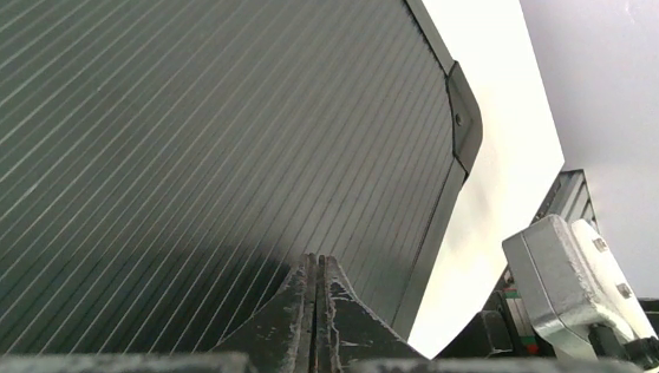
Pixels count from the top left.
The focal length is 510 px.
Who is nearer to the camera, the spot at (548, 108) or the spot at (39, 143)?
spot at (39, 143)
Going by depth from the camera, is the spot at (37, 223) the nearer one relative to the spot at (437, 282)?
Yes.
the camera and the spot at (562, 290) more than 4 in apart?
Yes.
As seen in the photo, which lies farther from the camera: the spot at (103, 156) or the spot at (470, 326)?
spot at (470, 326)
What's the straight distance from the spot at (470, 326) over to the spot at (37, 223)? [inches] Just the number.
7.1
